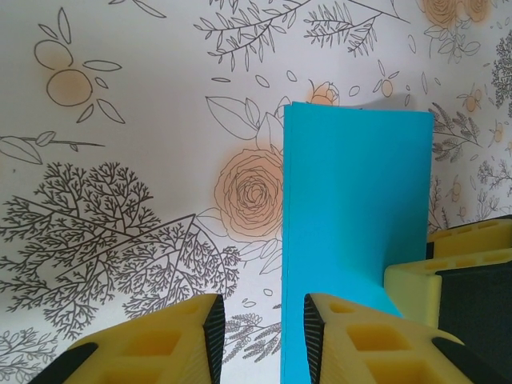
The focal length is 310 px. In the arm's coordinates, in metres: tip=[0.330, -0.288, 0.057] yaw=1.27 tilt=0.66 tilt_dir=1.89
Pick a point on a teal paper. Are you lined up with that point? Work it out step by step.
Teal paper: at (358, 164)
Going straight down, the gripper lands at: (211, 269)
Offset right in the image ≈ 0.078 m
Offset up in the image ≈ 0.042 m
Image right, in the arm's axes = (cos(yaw), sin(yaw)) = (cos(1.27), sin(1.27)) = (0.296, 0.955)
Image up, in the arm's axes = (-sin(yaw), cos(yaw)) = (-0.955, 0.296)
Move = offset right · image right + offset up · image up = 0.078 · (0.296, 0.955) + 0.042 · (-0.955, 0.296) = (-0.017, 0.087) m
New position = tip + move = (0.330, -0.288) + (-0.017, 0.087) = (0.313, -0.201) m
Distance to move = √((-0.017)² + 0.087²) = 0.089 m
Lined up (within 0.02 m)? 0.089 ≥ 0.02, so no
